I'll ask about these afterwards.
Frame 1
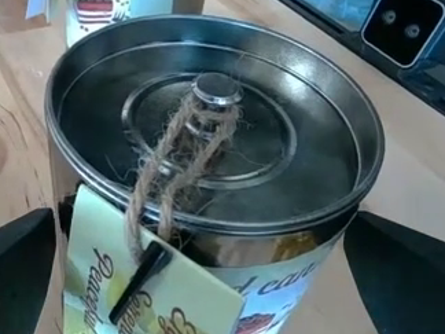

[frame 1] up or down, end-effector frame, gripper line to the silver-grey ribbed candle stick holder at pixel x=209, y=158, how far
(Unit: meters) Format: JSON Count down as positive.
{"down_m": -0.024}
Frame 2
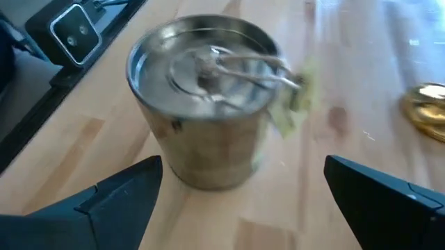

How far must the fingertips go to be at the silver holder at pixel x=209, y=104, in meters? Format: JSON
{"result_m": 0.034}
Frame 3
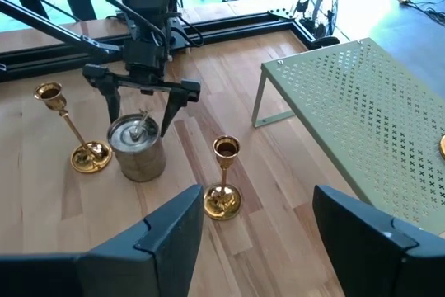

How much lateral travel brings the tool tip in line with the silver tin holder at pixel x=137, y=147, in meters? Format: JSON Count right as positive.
{"right_m": -0.160}
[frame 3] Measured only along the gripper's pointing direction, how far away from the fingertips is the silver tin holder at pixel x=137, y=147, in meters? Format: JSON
{"result_m": 0.268}
